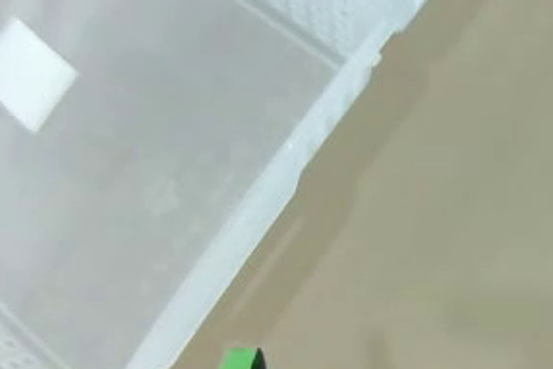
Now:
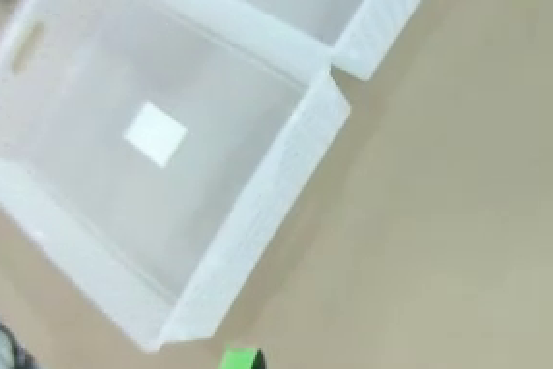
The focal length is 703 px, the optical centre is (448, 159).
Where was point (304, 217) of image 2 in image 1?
[284, 247]
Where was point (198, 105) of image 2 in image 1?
[104, 36]
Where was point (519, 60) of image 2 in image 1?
out of view
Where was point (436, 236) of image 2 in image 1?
[500, 298]
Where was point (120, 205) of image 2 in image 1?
out of view
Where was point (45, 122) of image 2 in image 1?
out of view
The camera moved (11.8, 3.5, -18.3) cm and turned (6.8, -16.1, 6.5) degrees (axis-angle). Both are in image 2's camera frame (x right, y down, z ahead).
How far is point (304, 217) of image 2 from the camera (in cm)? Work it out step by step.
Match in image 1: (284, 247)
Lens distortion: small
Corrected for the turn = (284, 247) rotated by (-6.8, 16.1, -6.5) degrees = (499, 338)
Disparity in x = 499 - 304 = 195 px
Pixels from centre = 499 - 448 = 51 px
Depth = (focal length · move right - pixels from centre · move ahead) / disparity = (703 · 11.8 - 51 · (-18.3)) / 195 = (8295.4 - (-933.3)) / 195 = 9228.7 / 195 = 47.3 cm
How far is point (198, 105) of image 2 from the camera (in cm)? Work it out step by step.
Match in image 1: (104, 36)
Lens distortion: too large to triangulate
Depth ≈ 51.7 cm
